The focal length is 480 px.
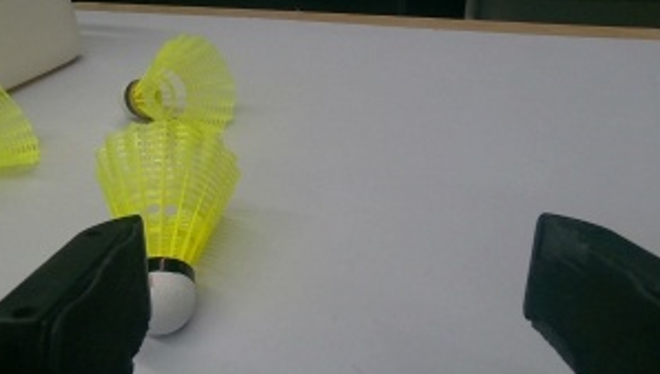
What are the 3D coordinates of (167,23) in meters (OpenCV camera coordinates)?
(-0.183, -0.184, 0.536)

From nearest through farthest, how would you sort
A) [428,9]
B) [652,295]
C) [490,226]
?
[652,295] < [490,226] < [428,9]

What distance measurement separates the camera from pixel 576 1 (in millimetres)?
1481

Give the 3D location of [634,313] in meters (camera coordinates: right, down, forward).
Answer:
(0.045, 0.019, 0.073)

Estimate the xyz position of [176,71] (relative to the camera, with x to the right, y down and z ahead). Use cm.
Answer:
(-10.0, -7.4, 30.8)

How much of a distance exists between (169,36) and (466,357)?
17.70 inches

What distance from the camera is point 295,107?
0.34 metres

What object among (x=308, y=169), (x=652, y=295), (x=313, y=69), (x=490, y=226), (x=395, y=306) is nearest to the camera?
(x=652, y=295)

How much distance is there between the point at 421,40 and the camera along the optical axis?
17.22 inches

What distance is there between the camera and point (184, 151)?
19.9 cm

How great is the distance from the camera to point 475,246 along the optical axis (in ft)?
0.71

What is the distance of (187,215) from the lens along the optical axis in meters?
0.19

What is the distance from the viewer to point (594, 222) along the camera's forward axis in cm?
22.9

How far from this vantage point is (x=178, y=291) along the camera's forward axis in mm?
172

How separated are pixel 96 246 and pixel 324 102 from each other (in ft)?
0.91

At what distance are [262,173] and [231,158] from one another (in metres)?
0.06

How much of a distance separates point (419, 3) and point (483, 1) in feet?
0.75

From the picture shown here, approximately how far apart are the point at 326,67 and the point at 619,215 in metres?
0.24

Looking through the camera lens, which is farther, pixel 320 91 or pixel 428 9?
pixel 428 9

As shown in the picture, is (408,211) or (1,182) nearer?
(408,211)

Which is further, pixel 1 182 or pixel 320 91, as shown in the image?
pixel 320 91

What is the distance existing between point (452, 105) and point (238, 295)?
0.21 meters

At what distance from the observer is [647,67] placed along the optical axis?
37.0 centimetres
